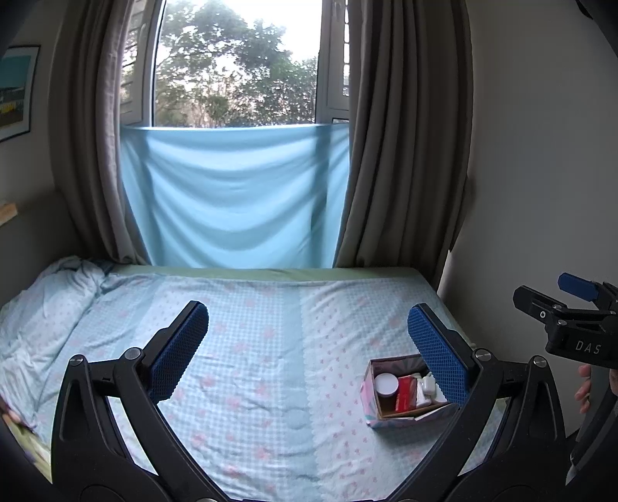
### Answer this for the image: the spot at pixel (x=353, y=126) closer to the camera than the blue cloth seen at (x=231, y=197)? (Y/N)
Y

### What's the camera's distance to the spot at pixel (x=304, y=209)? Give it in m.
It's 1.180 meters away.

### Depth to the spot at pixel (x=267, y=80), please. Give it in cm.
The spot at pixel (x=267, y=80) sits about 93.4 centimeters away.

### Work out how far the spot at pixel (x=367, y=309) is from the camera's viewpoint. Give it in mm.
840 millimeters or so.

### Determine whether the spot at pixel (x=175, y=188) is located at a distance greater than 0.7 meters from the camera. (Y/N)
Y

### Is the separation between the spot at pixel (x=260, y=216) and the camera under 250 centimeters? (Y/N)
Y

